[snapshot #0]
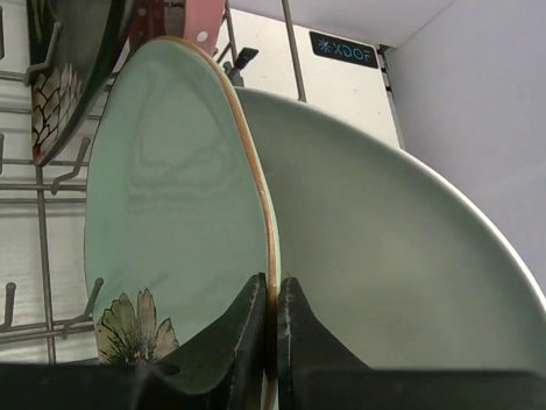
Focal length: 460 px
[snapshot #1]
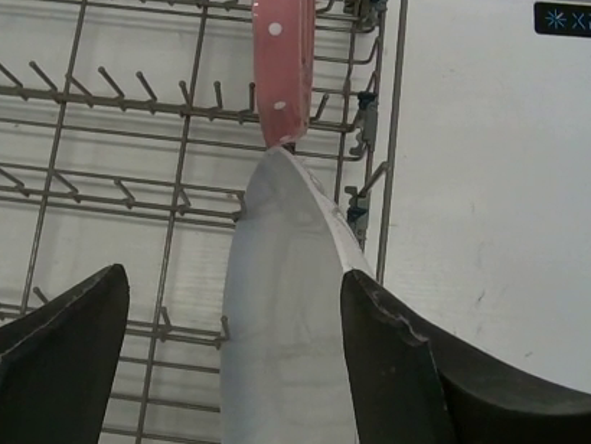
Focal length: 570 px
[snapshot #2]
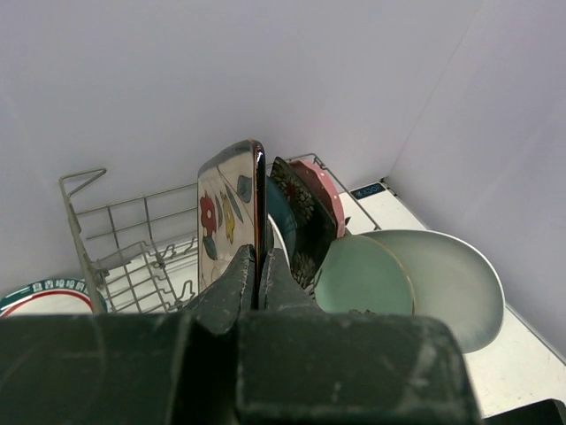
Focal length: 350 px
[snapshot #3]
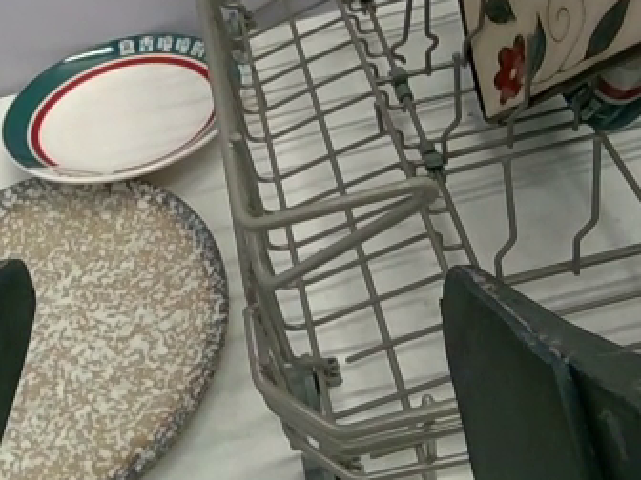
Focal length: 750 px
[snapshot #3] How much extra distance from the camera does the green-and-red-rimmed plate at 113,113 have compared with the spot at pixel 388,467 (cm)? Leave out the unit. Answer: 20.0
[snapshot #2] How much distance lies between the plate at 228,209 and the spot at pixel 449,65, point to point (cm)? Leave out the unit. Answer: 80.5
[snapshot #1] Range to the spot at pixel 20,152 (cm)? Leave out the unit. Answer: 48.0
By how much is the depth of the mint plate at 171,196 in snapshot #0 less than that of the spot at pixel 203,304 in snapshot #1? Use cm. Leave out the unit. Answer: 24.7
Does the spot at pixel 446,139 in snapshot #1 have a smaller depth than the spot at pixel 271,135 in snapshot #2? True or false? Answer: true
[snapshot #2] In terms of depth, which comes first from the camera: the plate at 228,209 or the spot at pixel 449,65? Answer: plate at 228,209
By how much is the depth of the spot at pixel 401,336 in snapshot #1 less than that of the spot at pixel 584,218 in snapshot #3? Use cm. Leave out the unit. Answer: 39.2
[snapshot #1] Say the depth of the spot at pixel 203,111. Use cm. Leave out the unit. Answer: 48.3
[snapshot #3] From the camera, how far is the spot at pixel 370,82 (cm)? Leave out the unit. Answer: 53.7
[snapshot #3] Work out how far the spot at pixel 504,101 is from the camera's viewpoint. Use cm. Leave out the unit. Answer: 49.3
